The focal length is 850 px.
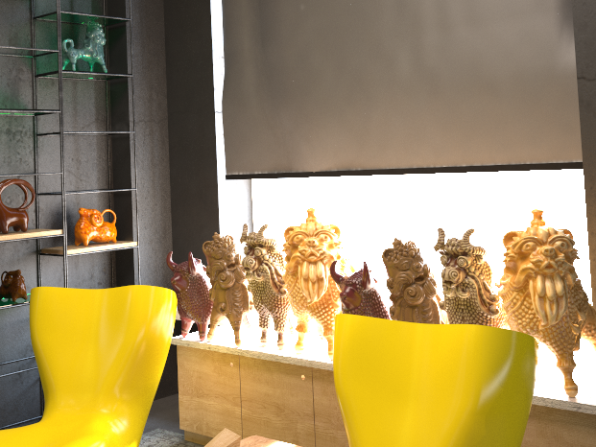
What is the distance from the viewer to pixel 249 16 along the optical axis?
476 centimetres

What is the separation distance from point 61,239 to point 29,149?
561mm

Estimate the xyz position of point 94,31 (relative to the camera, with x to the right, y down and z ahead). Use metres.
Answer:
(-1.20, -1.12, 4.89)

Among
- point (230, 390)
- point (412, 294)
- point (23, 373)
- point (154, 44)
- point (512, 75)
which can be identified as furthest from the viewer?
point (154, 44)

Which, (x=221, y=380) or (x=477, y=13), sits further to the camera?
(x=221, y=380)

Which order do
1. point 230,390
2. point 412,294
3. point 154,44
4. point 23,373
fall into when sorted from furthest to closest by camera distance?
point 154,44 > point 23,373 > point 230,390 > point 412,294

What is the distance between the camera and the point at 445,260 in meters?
3.27

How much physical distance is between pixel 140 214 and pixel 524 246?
110 inches

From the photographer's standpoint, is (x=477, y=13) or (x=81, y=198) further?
(x=81, y=198)

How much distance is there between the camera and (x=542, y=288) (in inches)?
116

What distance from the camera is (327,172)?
4.46 meters

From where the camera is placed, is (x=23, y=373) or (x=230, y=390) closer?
(x=230, y=390)

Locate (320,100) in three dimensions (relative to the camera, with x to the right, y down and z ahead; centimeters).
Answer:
(12, -65, 442)

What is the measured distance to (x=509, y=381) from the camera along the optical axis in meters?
2.48

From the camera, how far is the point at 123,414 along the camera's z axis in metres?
3.64

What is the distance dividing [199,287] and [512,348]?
2.09 m

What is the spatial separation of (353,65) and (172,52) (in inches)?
57.2

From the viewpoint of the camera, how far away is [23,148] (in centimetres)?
477

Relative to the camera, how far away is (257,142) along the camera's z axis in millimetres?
4782

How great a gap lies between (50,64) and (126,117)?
1.78 feet

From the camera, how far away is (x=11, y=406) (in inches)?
188

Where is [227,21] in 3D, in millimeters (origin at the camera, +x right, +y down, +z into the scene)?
(-413, -1181, 4881)

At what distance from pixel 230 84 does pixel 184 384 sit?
1.68 meters
